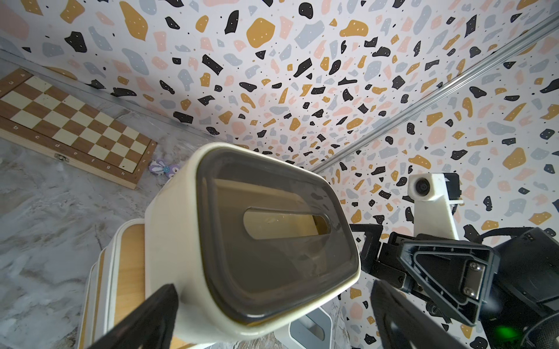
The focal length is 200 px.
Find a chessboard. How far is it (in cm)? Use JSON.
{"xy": [47, 121], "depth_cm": 35.0}
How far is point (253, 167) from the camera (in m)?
0.150
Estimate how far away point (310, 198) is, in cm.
19.1
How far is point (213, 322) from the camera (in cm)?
8.8
